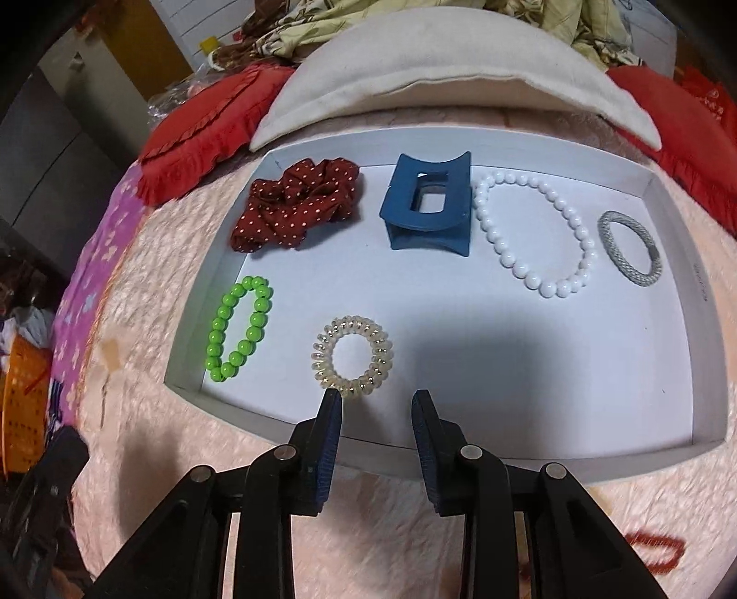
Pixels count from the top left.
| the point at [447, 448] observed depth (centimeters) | 8.0 |
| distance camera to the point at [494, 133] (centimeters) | 14.6 |
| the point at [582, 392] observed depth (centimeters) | 11.2 |
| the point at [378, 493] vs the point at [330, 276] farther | point at [330, 276] |
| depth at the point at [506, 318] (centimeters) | 13.5 |
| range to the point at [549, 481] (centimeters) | 5.9 |
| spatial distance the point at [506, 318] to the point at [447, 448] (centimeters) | 8.4 |
